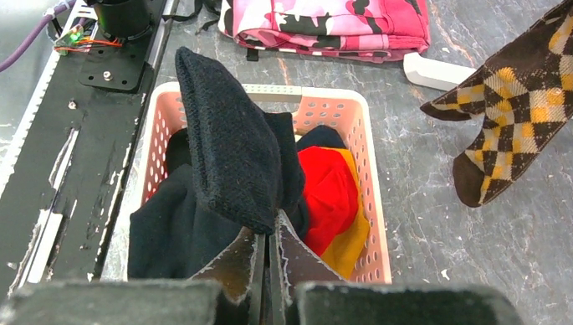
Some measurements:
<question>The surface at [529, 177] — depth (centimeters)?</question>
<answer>approximately 44.9 centimeters</answer>
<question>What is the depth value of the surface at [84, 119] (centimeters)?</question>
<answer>approximately 40.8 centimeters</answer>
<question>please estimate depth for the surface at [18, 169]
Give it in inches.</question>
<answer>approximately 14.7 inches</answer>
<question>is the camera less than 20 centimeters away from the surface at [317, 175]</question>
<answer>no</answer>
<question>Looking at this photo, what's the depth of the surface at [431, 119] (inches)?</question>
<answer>approximately 18.5 inches</answer>
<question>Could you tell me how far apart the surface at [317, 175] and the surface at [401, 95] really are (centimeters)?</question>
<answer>approximately 20.5 centimeters</answer>
